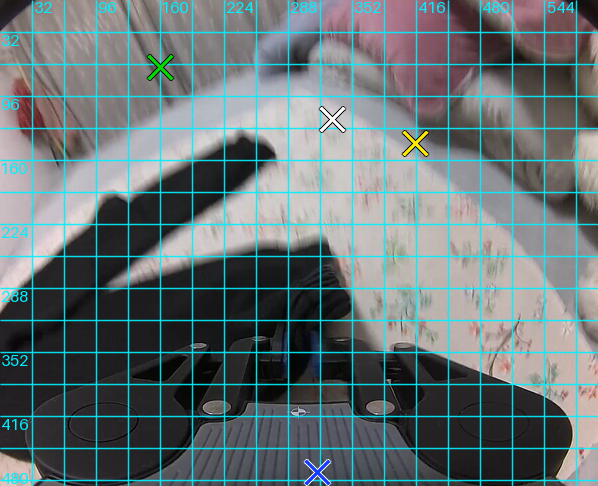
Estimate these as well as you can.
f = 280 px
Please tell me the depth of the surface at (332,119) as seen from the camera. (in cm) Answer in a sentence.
From the lens, the surface at (332,119) is about 40.6 centimetres away.

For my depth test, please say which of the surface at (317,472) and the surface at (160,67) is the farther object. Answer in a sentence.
Comparing the surface at (317,472) with the surface at (160,67), the object at greater depth is the surface at (160,67).

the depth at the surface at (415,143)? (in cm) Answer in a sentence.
The camera is separated from the surface at (415,143) by 30.5 centimetres.

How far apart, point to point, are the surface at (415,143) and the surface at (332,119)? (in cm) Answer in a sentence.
The direct distance between the surface at (415,143) and the surface at (332,119) works out to 15.7 centimetres.

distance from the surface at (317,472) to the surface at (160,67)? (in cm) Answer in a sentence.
In the real scene, the surface at (317,472) and the surface at (160,67) are separated by 245.6 centimetres, point to point.

